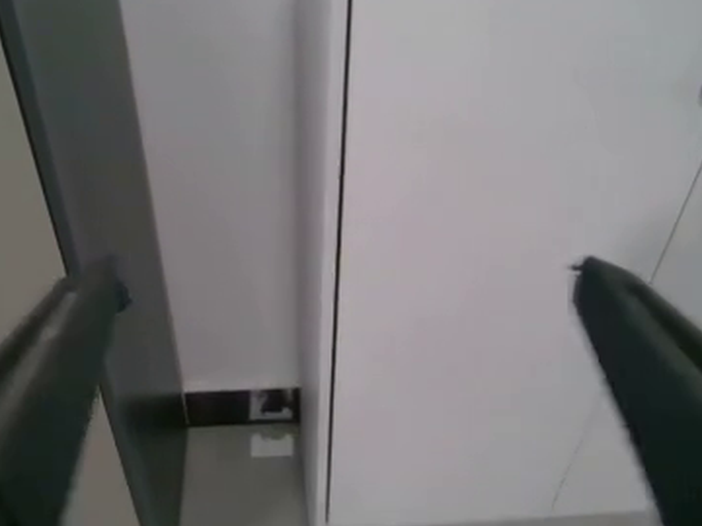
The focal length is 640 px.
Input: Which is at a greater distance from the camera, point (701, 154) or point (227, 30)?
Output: Point (227, 30) is more distant.
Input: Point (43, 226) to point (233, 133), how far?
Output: Somewhere around 8.1 inches.
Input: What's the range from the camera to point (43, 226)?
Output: It's about 10.9 inches away.
